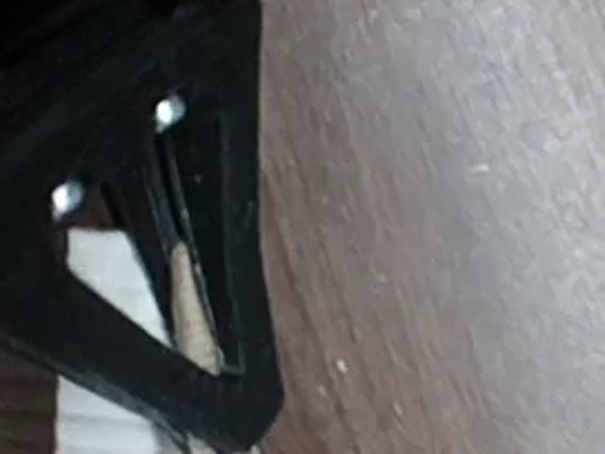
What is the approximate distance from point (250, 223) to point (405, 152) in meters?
0.043

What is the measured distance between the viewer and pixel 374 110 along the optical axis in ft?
0.509

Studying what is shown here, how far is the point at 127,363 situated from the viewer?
0.109 meters

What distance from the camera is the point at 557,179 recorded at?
5.97 inches

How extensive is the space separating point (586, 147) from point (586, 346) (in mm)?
43

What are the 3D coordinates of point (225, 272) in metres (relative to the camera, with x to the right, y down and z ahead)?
(-0.013, 0.008, 0.128)

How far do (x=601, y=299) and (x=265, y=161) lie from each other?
0.076 metres

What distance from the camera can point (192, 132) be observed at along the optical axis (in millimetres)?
122

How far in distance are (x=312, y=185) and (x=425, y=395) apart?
49 mm

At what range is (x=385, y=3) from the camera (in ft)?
0.516

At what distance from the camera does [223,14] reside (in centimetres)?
10.9

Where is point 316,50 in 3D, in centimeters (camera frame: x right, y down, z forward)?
(0.2, -3.8, 15.7)

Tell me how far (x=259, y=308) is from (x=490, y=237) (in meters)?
0.051

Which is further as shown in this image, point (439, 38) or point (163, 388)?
point (439, 38)

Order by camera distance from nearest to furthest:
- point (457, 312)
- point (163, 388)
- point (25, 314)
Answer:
point (25, 314) → point (163, 388) → point (457, 312)

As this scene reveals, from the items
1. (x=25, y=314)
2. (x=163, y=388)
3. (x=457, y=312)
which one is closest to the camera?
(x=25, y=314)

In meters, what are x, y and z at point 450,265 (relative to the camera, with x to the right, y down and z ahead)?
(0.030, 0.008, 0.151)

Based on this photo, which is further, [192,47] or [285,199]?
[285,199]

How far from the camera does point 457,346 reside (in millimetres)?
149

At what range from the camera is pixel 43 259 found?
0.303 ft

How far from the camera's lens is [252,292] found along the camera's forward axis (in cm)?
13.2
